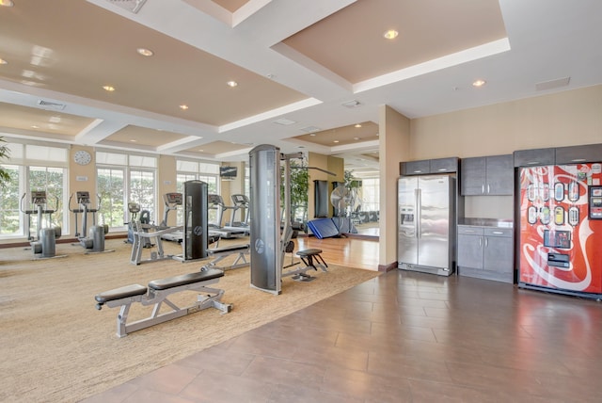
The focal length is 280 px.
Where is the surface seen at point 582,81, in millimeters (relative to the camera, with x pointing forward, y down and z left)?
(4141, -1753, -4118)

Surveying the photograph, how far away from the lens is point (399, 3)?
110 inches

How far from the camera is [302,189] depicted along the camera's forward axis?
10234mm

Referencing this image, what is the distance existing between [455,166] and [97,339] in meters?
5.76

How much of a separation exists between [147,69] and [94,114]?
109 inches

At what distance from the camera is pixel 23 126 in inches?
309

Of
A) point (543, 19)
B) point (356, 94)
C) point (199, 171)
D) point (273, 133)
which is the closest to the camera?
point (543, 19)

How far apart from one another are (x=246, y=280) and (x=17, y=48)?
4.51m

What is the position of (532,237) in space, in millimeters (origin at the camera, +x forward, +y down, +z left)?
(4320, 552, -3537)

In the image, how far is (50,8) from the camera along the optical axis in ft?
9.65

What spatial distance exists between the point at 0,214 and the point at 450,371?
38.0 feet

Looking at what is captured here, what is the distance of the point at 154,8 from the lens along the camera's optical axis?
266 centimetres

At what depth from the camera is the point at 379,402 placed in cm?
189

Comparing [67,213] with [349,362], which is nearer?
[349,362]

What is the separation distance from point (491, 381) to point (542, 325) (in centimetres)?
155

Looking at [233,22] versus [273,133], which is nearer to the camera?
[233,22]

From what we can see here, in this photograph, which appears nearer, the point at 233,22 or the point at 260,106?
the point at 233,22

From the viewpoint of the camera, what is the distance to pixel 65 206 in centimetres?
925

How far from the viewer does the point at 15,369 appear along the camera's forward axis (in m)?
2.25

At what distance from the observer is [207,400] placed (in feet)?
6.23

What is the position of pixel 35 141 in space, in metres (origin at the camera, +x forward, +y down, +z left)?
(8.60, -1.81, 8.07)

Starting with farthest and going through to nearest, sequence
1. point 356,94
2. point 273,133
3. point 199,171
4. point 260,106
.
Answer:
point 199,171, point 273,133, point 260,106, point 356,94

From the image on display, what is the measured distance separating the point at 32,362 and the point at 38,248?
5831mm
